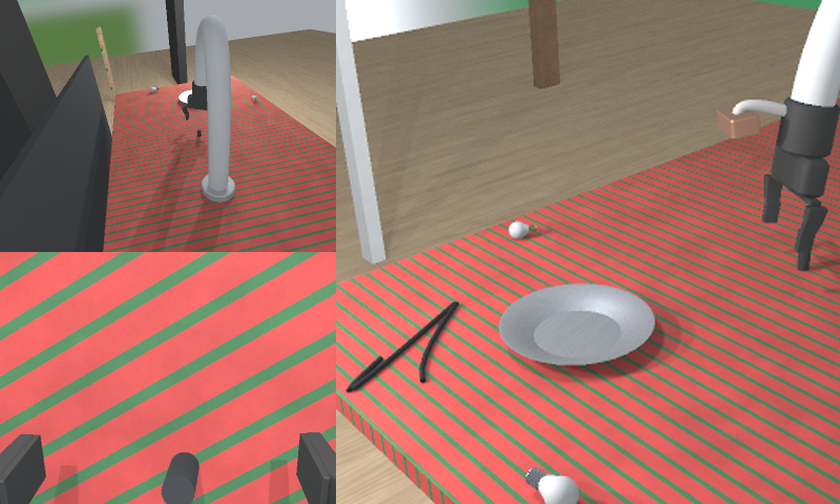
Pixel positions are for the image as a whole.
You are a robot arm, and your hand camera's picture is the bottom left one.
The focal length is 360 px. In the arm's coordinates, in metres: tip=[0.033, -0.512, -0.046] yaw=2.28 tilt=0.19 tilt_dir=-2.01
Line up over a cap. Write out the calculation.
Cap: pixel (181, 480)
Going straight down, the gripper lands at: (186, 415)
Offset right in the image ~ 0.001 m
Offset up in the image ~ -0.022 m
Image right, in the arm's axes = (cos(yaw), sin(yaw)) = (cos(2.28), sin(2.28)) = (-0.651, 0.759)
Image up, in the arm's axes = (-sin(yaw), cos(yaw)) = (-0.759, -0.651)
Move = offset right * image right + offset up * image up = 0.001 * (-0.651, 0.759) + (-0.022) * (-0.759, -0.651) = (0.016, 0.015) m
New position = tip + move = (0.033, -0.512) + (0.016, 0.015) = (0.049, -0.497) m
Distance to move = sqrt(0.016**2 + 0.015**2) = 0.022 m
Lined up already (within 0.02 m)? 0.022 >= 0.02, so no
